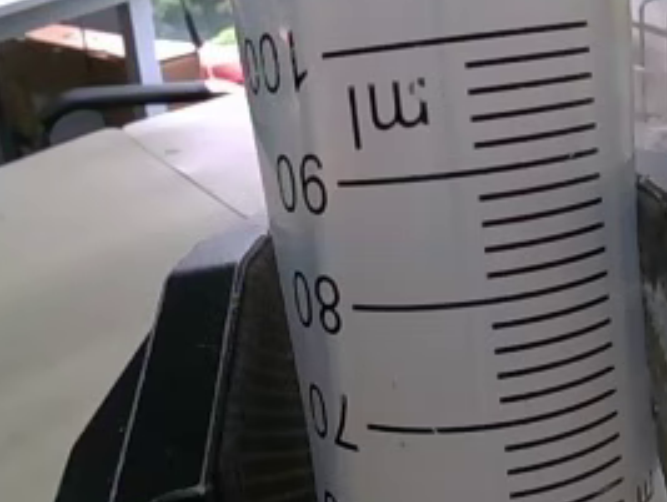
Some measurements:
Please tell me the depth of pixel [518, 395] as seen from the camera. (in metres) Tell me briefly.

Relative to the camera, pixel [518, 395] sits at a depth of 0.080 m.

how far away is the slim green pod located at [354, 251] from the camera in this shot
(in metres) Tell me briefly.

This photo doesn't show any slim green pod.

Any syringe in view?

Yes.

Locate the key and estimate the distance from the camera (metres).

The camera can't see the key from here.

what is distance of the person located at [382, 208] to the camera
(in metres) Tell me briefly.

This photo doesn't show any person.

